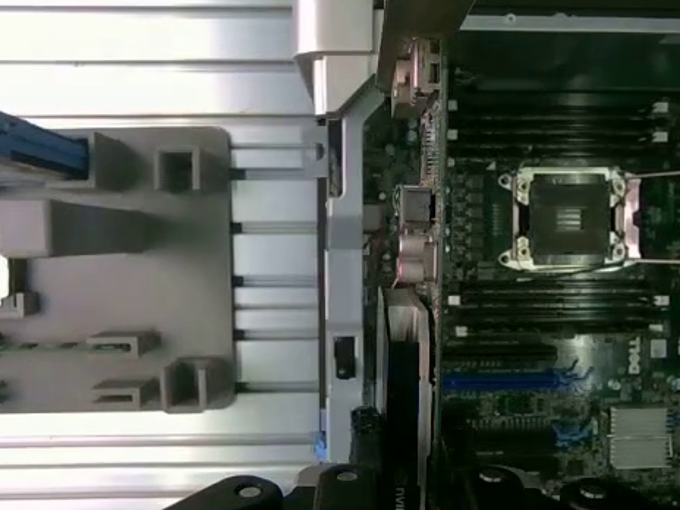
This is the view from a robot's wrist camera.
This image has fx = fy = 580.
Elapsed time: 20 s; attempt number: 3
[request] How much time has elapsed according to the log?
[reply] The elapsed time is 20 s.
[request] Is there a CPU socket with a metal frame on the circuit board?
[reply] Yes, there is.
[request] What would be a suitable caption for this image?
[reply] Robot gripper working above a computer motherboard
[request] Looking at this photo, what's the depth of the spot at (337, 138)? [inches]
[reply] 11.0in
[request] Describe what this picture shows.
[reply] A robot gripper reaches over a green computer motherboard and holds a dark card, next to a grey fixture with slots on a ribbed silver surface.
